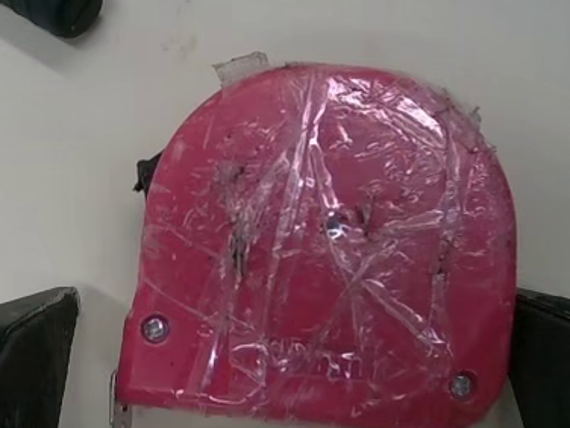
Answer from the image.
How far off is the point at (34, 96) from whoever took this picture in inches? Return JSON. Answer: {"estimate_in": 4.5}
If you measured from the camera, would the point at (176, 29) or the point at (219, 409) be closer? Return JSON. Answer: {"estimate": "point at (219, 409)"}
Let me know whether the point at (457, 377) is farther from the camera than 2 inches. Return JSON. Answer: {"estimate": true}
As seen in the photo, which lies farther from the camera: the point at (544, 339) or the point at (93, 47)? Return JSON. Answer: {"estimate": "point at (93, 47)"}
